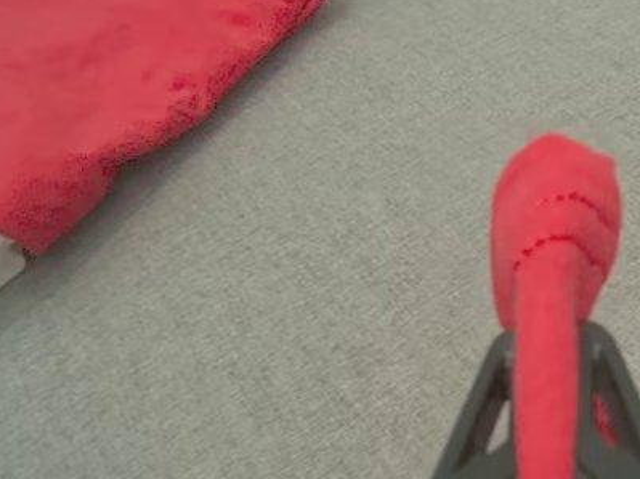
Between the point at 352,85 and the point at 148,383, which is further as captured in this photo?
the point at 352,85

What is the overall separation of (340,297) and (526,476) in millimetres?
156

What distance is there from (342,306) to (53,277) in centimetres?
10.9

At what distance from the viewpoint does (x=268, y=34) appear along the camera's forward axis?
13.24 inches

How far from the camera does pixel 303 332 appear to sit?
0.739 feet

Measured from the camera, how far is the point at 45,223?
0.275m

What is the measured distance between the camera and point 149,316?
25.5 cm

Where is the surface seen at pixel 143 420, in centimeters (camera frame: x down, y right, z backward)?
(4.8, -4.5, -22.5)

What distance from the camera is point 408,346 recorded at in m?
0.208

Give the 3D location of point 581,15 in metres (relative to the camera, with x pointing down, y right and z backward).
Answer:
(-0.091, 0.104, -0.309)

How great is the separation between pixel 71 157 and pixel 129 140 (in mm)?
21

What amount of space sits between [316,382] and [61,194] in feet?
0.372

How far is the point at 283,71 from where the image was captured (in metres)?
0.341

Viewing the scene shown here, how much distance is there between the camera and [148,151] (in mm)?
300

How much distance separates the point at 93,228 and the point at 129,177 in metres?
0.027

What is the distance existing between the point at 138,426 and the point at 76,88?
0.142 metres

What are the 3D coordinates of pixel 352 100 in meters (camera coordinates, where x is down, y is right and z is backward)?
(-0.052, 0.013, -0.308)

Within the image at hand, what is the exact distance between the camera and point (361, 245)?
24.4 centimetres

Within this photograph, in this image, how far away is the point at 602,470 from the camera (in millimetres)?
73

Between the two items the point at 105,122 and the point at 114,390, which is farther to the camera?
the point at 105,122

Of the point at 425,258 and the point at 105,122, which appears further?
the point at 105,122
